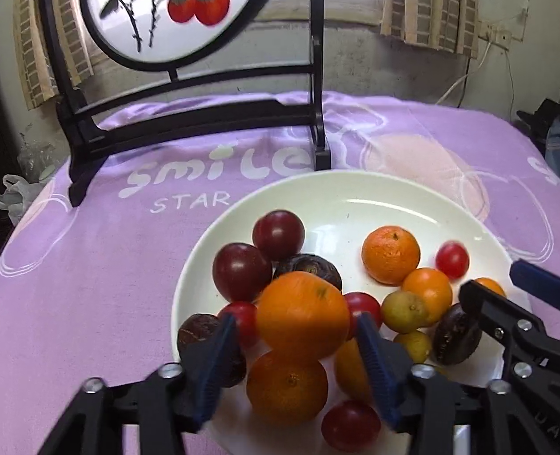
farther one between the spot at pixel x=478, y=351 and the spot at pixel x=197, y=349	The spot at pixel x=478, y=351.
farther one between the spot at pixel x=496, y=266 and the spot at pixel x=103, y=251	The spot at pixel x=103, y=251.
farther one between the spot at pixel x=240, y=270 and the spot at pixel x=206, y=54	The spot at pixel x=206, y=54.
